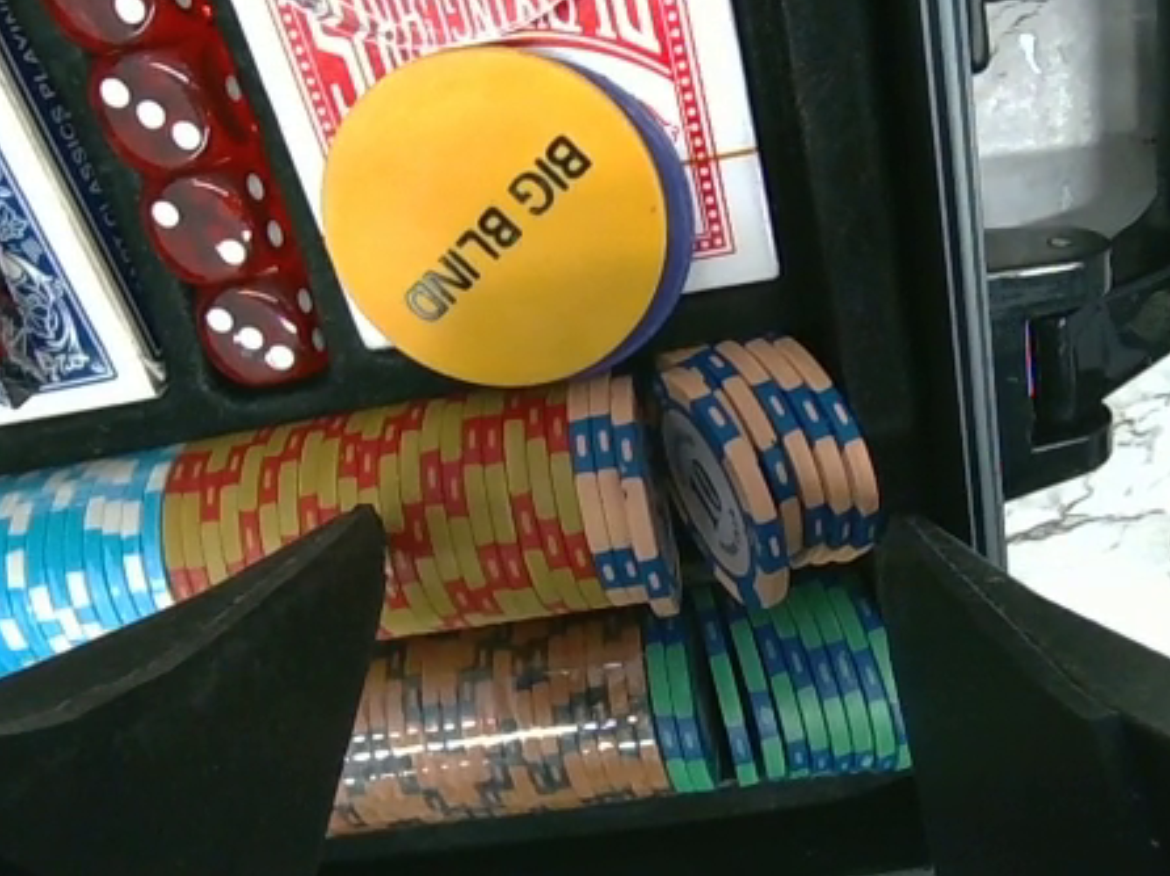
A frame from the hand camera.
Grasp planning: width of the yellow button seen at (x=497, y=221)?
47 mm

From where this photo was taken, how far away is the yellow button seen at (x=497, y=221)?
140 mm

